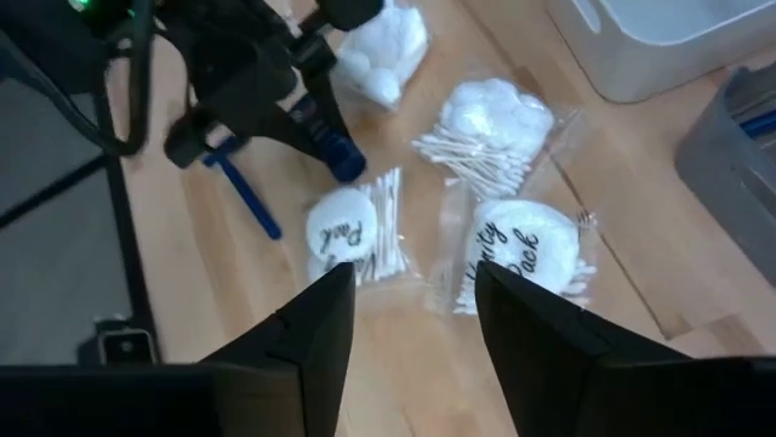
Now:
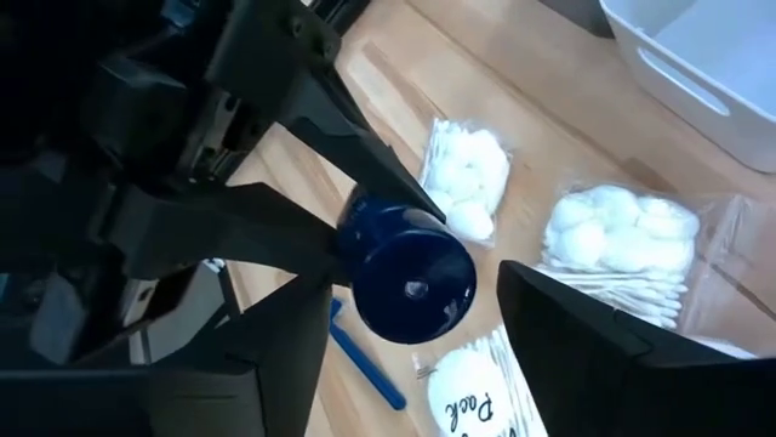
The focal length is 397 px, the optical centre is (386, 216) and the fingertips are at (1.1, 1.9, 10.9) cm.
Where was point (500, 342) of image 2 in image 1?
[381, 188]
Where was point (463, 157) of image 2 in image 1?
[390, 28]
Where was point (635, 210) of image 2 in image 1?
[515, 101]
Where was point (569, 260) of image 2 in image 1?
[455, 130]
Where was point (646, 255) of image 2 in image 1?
[512, 137]
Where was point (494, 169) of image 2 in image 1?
[413, 45]
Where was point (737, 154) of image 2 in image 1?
[593, 78]
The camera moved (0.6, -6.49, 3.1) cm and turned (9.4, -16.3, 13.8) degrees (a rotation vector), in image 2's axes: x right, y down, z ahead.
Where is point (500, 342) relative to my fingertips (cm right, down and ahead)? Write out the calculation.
Same point in image 1: (381, 188)
Lens distortion: small
Without the rotation = (381, 188) rotated by (-9.4, 16.3, -13.8) degrees = (497, 241)
Disparity in y = 241 - 342 = -101 px
Pixels from centre = 241 - 216 = 25 px
Depth = (focal length * move down - pixels from centre * move ahead) / disparity = (397 * (-6.49) - 25 * 3.1) / (-101) = (-2576.53 - 77.5) / (-101) = -2654.03 / (-101) = 26.3 cm
Right of the camera = (x - centre x) * depth / focal length = (500 - 386) * 26.3 / 397 = 7.6 cm
Down from the camera = (y - centre y) * depth / focal length = (342 - 216) * 26.3 / 397 = 8.3 cm
Offset = (right, down, depth) - fingertips = (7.6, 8.3, 26.3) - (1.1, 1.9, 10.9) = (6.5, 6.4, 15.4) cm
Between the fingers? no
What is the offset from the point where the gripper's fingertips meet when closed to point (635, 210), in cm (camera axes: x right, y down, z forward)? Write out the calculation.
Same point in image 1: (515, 101)
Lens distortion: small
Without the rotation = (515, 101) rotated by (-9.4, 16.3, -13.8) degrees = (618, 114)
Disparity in y = 114 - 210 = -96 px
Pixels from centre = 114 - 216 = -102 px
Depth = (focal length * move down - pixels from centre * move ahead) / disparity = (397 * (-6.49) - (-102) * 3.1) / (-96) = (-2576.53 - (-316.2)) / (-96) = -2260.33 / (-96) = 23.5 cm
Right of the camera ≈ 14.9 cm
Down from the camera ≈ -0.4 cm
Offset = (right, down, depth) - fingertips = (14.9, -0.4, 23.5) - (1.1, 1.9, 10.9) = (13.8, -2.3, 12.6) cm
Between the fingers? no
